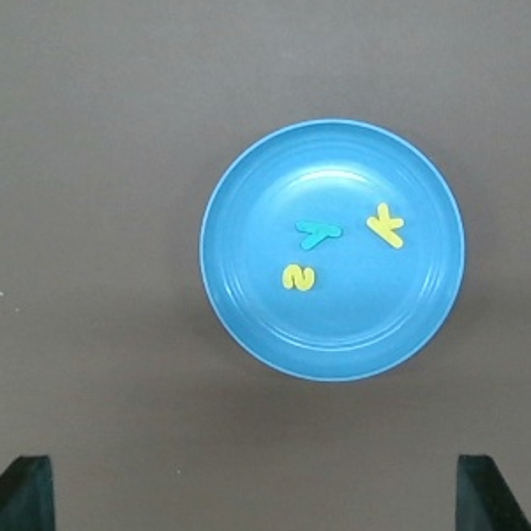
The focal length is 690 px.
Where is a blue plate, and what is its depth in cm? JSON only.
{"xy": [332, 288], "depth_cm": 53.0}
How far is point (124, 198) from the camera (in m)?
0.54
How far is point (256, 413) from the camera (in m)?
0.55
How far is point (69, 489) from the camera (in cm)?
55.6
